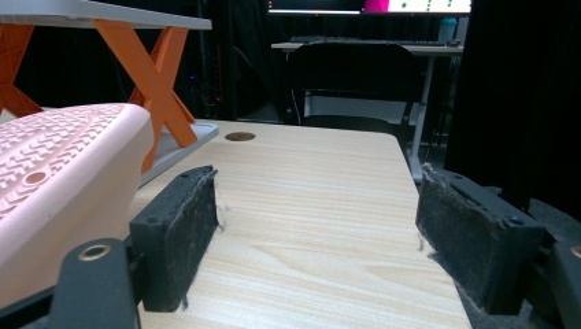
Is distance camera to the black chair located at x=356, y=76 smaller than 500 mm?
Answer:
No.
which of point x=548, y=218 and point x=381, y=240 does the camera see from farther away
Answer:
point x=548, y=218
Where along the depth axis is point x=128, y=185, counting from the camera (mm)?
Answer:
170
